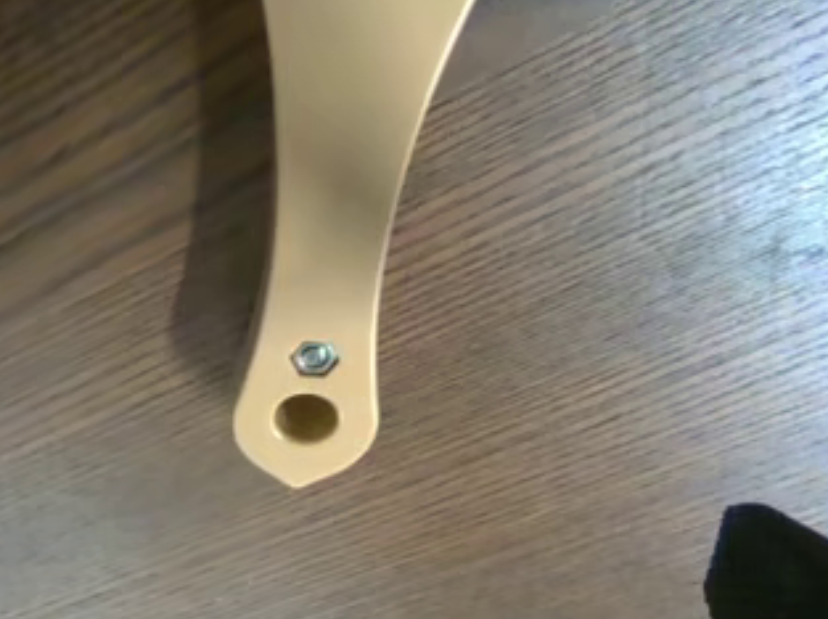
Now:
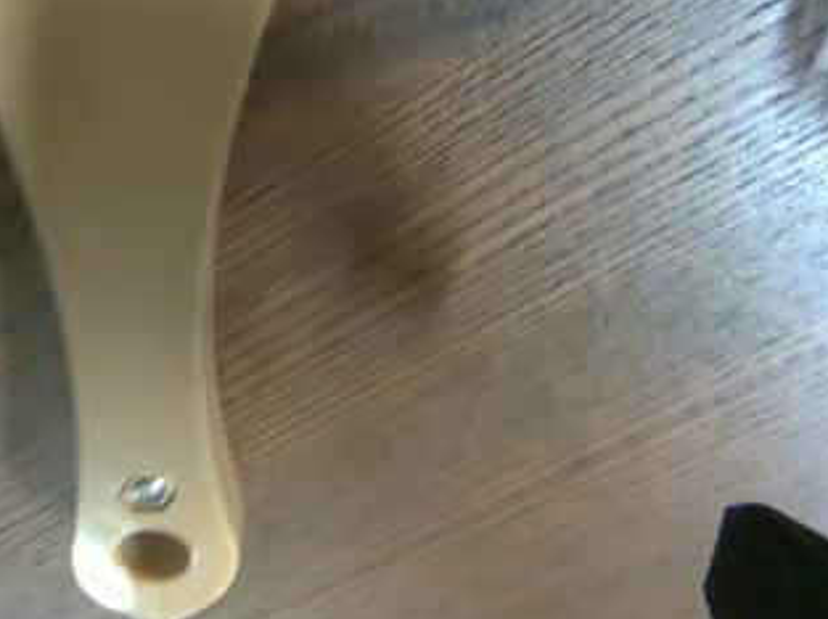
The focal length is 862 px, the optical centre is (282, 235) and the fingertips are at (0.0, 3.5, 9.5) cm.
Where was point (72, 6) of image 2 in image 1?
out of view
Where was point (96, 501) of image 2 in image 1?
[269, 361]
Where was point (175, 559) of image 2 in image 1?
[323, 424]
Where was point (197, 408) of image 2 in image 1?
[373, 289]
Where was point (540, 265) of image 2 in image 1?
[664, 192]
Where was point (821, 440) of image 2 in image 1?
out of view
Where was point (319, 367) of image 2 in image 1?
[460, 268]
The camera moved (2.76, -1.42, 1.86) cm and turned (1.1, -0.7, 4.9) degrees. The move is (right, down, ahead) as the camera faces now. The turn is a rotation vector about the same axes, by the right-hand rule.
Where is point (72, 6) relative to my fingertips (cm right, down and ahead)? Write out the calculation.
Match in image 1: out of view, so can't triangulate
Depth ≈ 8.8 cm
Right of the camera = (x − centre x) × depth ÷ focal length = (72 − 282) × 8.8 ÷ 862 = -2.1 cm
Down from the camera = (y − centre y) × depth ÷ focal length = (6 − 235) × 8.8 ÷ 862 = -2.3 cm
Offset = (right, down, depth) − fingertips = (-2.1, -2.3, 8.8) − (0.0, 3.5, 9.5) = (-2.1, -5.8, -0.7) cm
Between the fingers? no
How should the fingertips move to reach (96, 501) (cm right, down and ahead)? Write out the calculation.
Match in image 1: (269, 361)
Lens distortion: small
With the camera's turn undone = (269, 361) rotated by (-1.1, 0.7, -4.9) degrees = (291, 378)
Parallax in x = 291 − 96 = 195 px
Pixels from centre = 291 − 282 = 9 px
Depth = (focal length × move right − pixels from centre × move ahead) ÷ parallax = (862 × 2.76 − 9 × 1.86) ÷ 195 = (2379.12 − 16.74) ÷ 195 = 2362.38 ÷ 195 = 12.1 cm
Right of the camera = (x − centre x) × depth ÷ focal length = (96 − 282) × 12.1 ÷ 862 = -2.6 cm
Down from the camera = (y − centre y) × depth ÷ focal length = (501 − 235) × 12.1 ÷ 862 = 3.7 cm
Offset = (right, down, depth) − fingertips = (-2.6, 3.7, 12.1) − (0.0, 3.5, 9.5) = (-2.6, 0.2, 2.6) cm
Between the fingers? no
